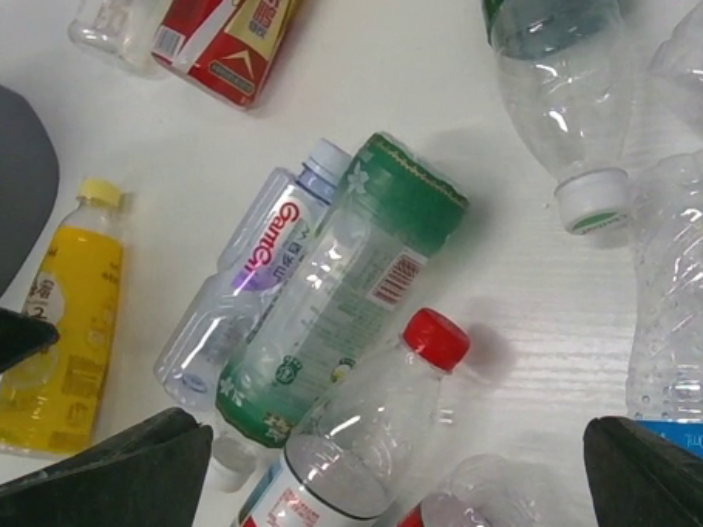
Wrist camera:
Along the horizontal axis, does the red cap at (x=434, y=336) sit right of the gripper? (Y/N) Y
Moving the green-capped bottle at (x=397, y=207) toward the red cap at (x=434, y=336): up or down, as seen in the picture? down
